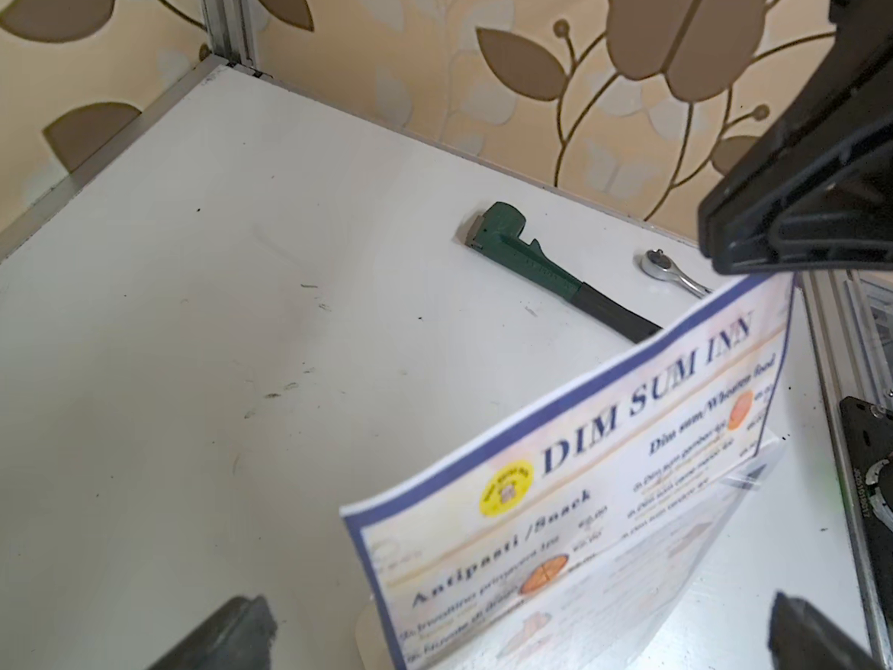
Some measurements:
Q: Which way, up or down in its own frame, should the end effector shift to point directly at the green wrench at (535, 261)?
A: down
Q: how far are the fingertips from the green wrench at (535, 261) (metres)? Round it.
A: 0.42 metres
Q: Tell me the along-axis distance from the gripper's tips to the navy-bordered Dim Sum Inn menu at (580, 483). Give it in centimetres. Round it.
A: 5 centimetres
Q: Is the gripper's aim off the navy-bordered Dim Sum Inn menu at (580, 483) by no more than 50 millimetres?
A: yes
